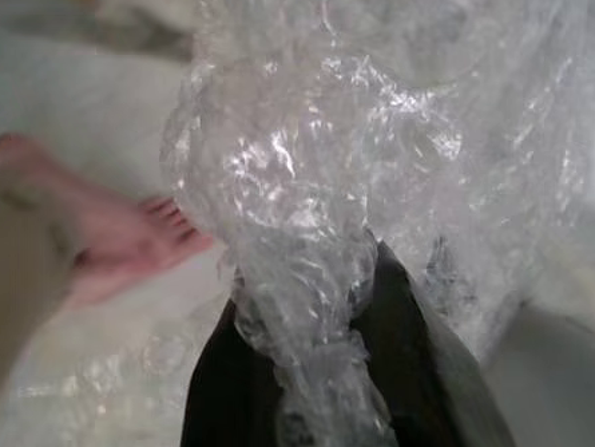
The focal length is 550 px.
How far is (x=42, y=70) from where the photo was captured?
2.697 feet

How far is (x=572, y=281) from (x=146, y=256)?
495 millimetres

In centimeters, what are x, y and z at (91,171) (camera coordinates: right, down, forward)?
(-31.8, -7.9, 80.8)

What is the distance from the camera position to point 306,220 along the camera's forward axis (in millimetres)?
76

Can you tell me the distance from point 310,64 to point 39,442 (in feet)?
2.714

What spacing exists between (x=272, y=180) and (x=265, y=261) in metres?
0.013

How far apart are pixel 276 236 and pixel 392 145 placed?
0.033 meters

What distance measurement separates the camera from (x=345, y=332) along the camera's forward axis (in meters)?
0.067

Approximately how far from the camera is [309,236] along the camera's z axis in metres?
0.074

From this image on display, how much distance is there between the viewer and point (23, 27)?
2.706ft

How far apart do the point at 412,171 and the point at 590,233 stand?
0.592 meters

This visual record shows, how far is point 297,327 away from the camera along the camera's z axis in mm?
67

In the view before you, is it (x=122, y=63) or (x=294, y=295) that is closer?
(x=294, y=295)

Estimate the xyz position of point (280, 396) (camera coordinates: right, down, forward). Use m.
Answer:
(-0.002, 0.020, 0.062)

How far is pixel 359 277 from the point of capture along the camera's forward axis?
0.235 feet

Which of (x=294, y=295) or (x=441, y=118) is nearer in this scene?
(x=294, y=295)

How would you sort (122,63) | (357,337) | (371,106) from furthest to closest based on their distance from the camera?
(122,63)
(371,106)
(357,337)

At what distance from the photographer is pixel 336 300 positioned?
70 mm

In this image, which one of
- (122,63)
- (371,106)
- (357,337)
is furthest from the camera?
(122,63)

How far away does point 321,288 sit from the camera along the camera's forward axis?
0.070m

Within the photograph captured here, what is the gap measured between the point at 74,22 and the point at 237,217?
0.871 m

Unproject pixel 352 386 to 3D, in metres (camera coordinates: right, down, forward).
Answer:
(0.006, 0.018, 0.062)
